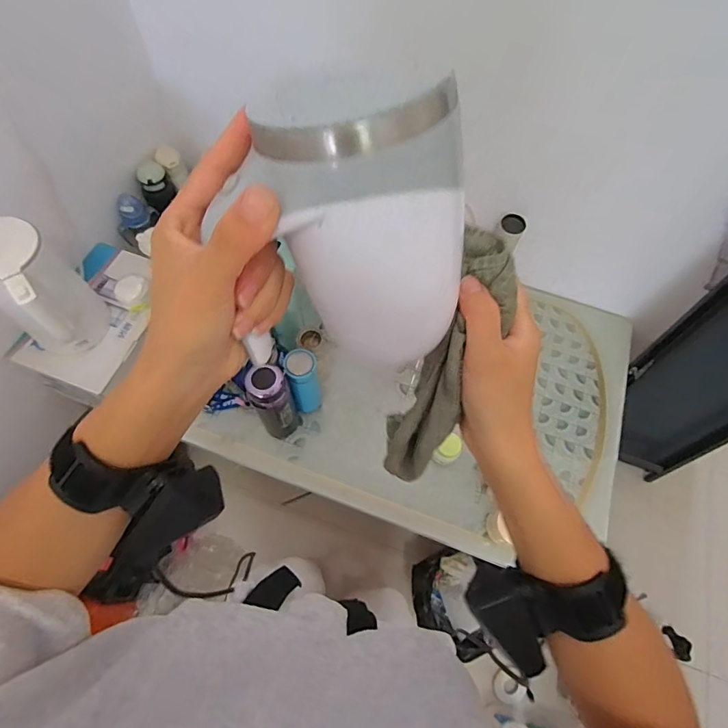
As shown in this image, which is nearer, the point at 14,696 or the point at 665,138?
the point at 14,696

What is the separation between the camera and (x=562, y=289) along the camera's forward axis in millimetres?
1095

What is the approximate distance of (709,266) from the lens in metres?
0.91

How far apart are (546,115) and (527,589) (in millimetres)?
918

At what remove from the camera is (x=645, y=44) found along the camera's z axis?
2.507 feet

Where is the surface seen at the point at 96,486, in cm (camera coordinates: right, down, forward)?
(-14.8, 6.8, 24.4)

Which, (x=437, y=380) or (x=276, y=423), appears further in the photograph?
(x=276, y=423)

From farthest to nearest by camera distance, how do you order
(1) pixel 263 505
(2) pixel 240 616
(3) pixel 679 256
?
(1) pixel 263 505, (3) pixel 679 256, (2) pixel 240 616

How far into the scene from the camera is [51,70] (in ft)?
2.56

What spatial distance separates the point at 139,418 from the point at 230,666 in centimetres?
18.9

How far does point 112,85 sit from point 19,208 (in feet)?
1.05

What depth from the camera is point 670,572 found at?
1.32 meters

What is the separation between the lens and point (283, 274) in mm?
236

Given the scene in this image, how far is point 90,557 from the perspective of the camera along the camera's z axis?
29.7 centimetres

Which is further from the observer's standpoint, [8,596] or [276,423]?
[276,423]

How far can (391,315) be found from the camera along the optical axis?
236 mm

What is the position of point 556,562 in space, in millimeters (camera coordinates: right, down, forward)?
(122, 125, 279)

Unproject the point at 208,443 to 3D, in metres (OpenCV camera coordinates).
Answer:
(-0.344, 0.176, 0.976)

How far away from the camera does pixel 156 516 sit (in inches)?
40.36

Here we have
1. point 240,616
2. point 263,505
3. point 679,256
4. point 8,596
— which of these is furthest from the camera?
point 263,505

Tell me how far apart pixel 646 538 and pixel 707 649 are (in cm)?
29.9

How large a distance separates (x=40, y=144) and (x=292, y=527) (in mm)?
1254

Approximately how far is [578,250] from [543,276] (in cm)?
10.0
